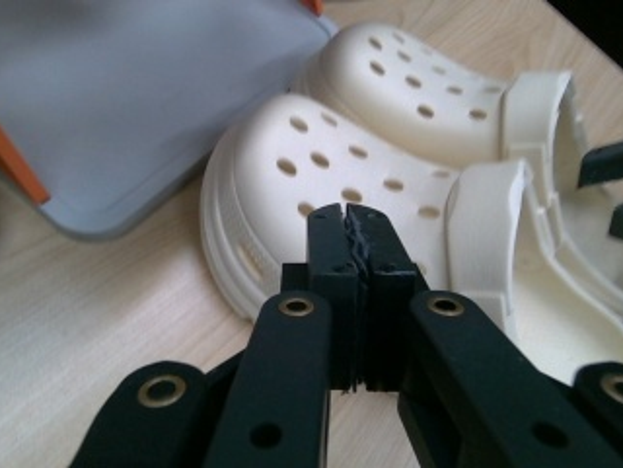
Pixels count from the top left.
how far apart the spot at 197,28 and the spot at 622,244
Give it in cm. 30.3
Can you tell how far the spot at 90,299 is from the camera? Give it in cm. 19.4
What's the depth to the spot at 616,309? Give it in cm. 24.2
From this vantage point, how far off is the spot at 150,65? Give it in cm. 25.1
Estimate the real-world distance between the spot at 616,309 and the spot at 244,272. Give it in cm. 21.2
